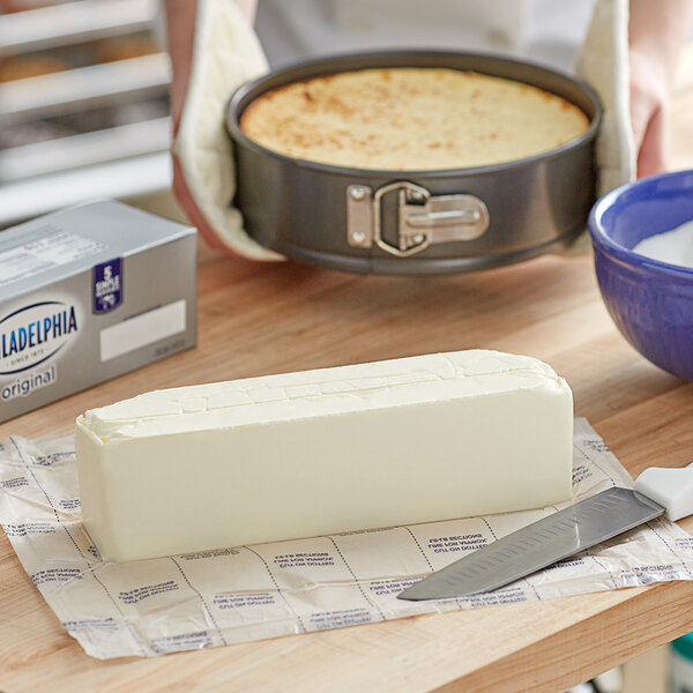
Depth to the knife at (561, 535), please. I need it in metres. approx. 0.880 m
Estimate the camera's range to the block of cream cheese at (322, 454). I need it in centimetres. approx. 87.5 cm
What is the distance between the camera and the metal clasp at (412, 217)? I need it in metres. approx. 1.024 m
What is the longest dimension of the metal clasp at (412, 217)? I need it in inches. approx. 3.2 in
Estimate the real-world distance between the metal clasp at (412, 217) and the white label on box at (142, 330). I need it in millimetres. approx. 168 mm
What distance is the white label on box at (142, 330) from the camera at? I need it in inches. approx. 40.6 in
